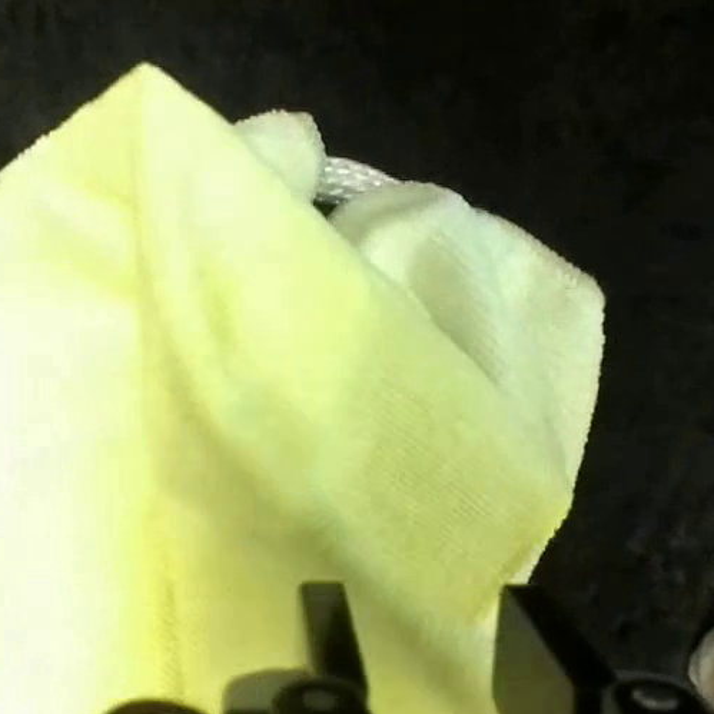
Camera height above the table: 32.9 centimetres
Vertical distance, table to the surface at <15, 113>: 0.0 centimetres
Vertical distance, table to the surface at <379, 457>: 8.6 centimetres
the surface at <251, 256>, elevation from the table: 7.8 centimetres
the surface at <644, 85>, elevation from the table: 0.0 centimetres
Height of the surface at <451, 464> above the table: 8.3 centimetres
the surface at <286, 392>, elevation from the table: 8.4 centimetres
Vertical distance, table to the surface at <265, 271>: 7.8 centimetres
